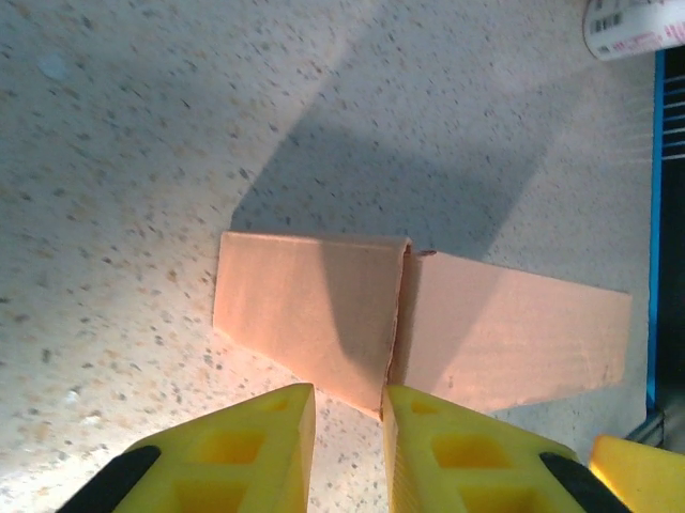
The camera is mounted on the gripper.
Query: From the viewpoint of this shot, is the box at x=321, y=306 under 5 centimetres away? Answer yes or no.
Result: no
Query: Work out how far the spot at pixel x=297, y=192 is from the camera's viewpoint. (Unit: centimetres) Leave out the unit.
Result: 19.5
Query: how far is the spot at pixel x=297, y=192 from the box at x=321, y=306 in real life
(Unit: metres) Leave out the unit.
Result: 0.096
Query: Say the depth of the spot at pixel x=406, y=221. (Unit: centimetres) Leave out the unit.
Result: 24.3
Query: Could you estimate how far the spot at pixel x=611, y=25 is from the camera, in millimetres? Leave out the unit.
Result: 371
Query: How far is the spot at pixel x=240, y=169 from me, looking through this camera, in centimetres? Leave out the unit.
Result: 17.7
